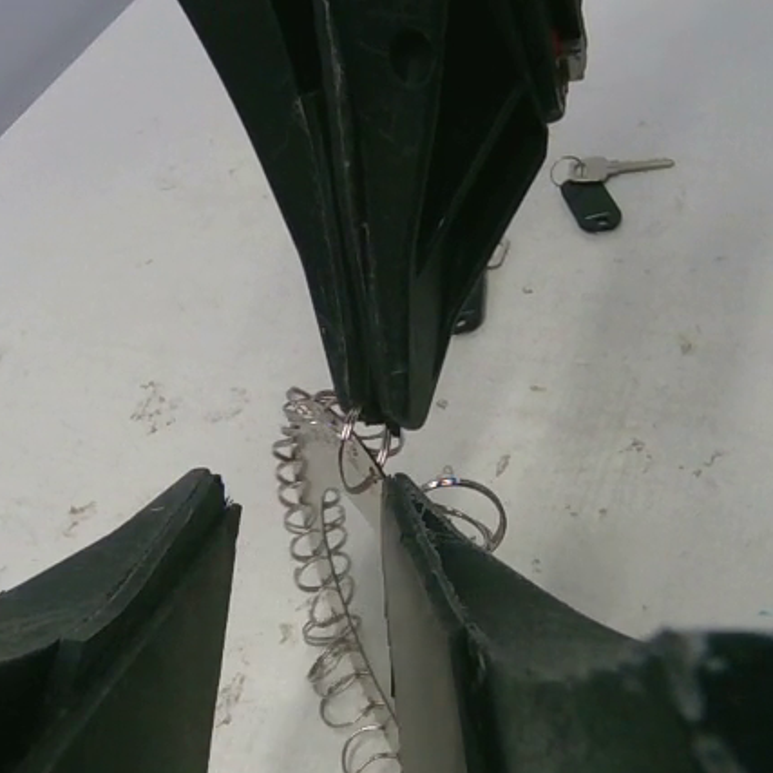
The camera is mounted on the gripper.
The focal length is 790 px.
Robot self-check: advance 20 inches in gripper direction; still short of the plain silver key seen at (594,169)? (Y/N)

N

how much left or right till im lined up with the plain silver key seen at (594,169)
Roughly is fine. Tell me briefly.

Probably 6 inches right.

